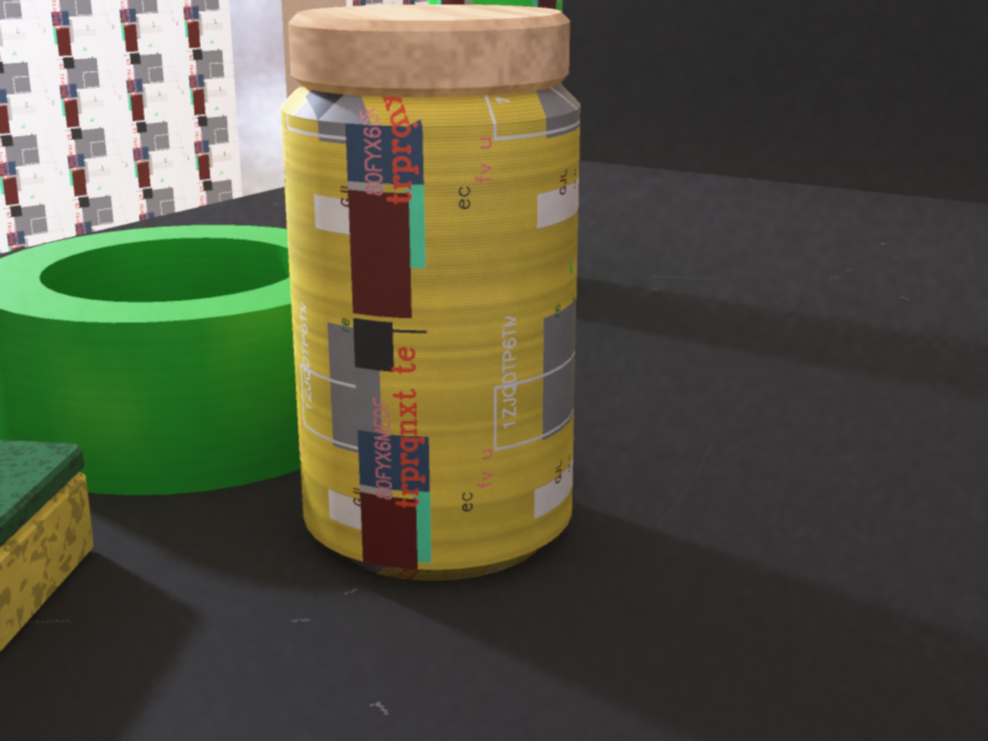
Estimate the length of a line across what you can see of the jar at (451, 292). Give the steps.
True size ~ 6.4 cm
Opposite edges: (291, 292), (575, 292)
Size in pixels = 575 - 291 = 284 px
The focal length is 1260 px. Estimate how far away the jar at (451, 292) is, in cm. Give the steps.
Distance from the camera = focal length * true size / size in pixels = 1260 * 6.4 / 284 = 28.4 cm
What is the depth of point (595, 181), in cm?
75.5
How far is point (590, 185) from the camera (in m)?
0.74
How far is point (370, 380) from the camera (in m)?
0.27
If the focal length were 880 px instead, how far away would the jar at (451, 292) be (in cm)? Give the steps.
Distance from the camera = focal length * true size / size in pixels = 880 * 6.4 / 284 = 19.8 cm
